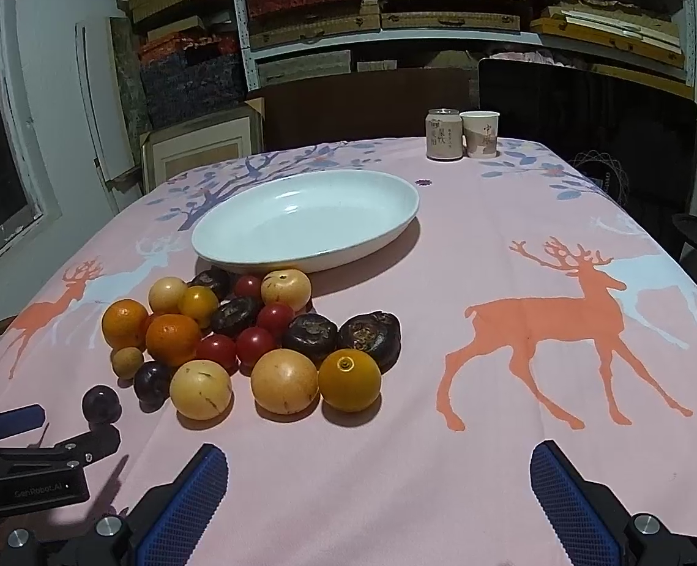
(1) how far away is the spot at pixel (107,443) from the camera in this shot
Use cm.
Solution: I'd estimate 18.1 centimetres.
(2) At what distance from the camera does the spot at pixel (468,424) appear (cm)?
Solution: 19.6 centimetres, roughly.
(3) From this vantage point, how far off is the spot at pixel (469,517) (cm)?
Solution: The depth is 14.8 centimetres.
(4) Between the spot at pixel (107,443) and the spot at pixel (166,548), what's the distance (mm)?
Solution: It comes to 164 millimetres.
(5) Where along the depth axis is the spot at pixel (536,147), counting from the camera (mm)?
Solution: The spot at pixel (536,147) sits about 666 millimetres away.
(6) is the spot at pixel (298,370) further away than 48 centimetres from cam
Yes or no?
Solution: no
